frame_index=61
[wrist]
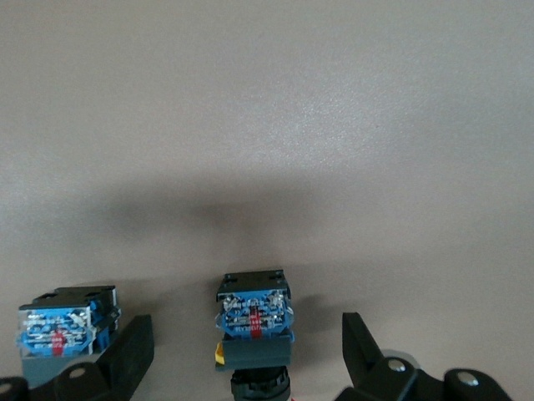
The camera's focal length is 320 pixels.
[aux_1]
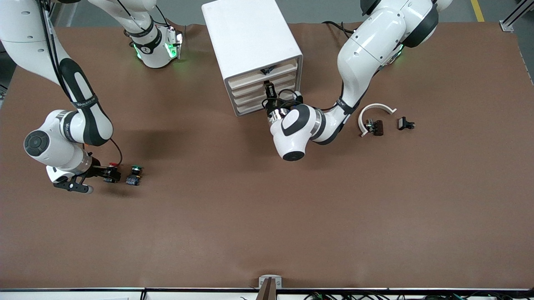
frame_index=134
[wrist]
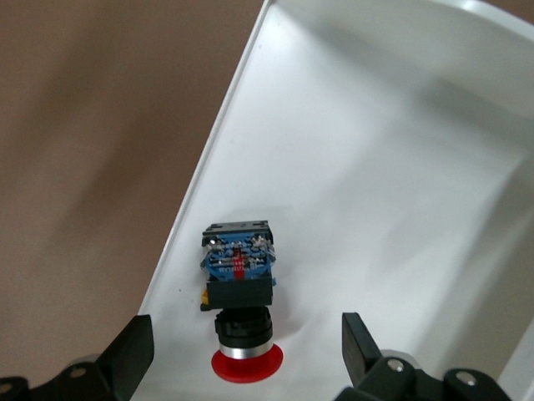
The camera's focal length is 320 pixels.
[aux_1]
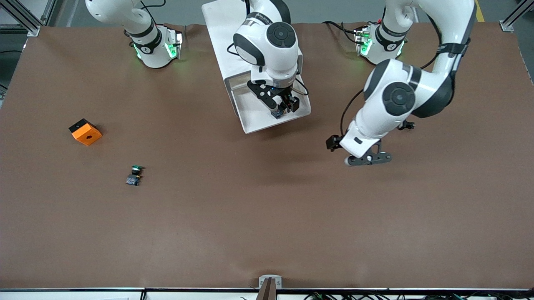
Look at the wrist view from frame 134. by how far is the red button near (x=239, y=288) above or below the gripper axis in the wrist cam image Aligning the fingers with the red button near (x=239, y=288), as seen in the wrist camera, takes a vertical move of 16 millimeters up.
